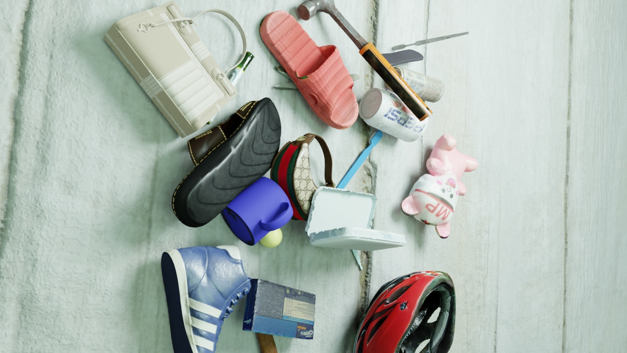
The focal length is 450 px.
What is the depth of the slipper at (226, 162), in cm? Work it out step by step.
Edge pixels: (172, 205), (278, 113)
Real span across the line of sight ~ 22.2 cm
Span in the image = sqrt((278 - 172)**2 + (205 - 113)**2) = 140 px
Depth = focal length * real span / span in the image = 450 * 22.2 / 140 = 71.4 cm
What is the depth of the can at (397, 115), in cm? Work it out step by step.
Edge pixels: (361, 99), (424, 131)
Real span across the line of sight ~ 14.6 cm
Span in the image = sqrt((424 - 361)**2 + (131 - 99)**2) = 71 px
Depth = focal length * real span / span in the image = 450 * 14.6 / 71 = 92.5 cm
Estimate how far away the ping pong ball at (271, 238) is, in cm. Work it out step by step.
Edge pixels: (262, 245), (280, 228)
Real span across the line of sight ~ 4.2 cm
Span in the image = sqrt((280 - 262)**2 + (245 - 228)**2) = 25 px
Depth = focal length * real span / span in the image = 450 * 4.2 / 25 = 75.6 cm
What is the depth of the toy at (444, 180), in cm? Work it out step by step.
Edge pixels: (452, 136), (407, 215)
Real span across the line of sight ~ 20.2 cm
Span in the image = sqrt((452 - 407)**2 + (215 - 136)**2) = 91 px
Depth = focal length * real span / span in the image = 450 * 20.2 / 91 = 99.9 cm
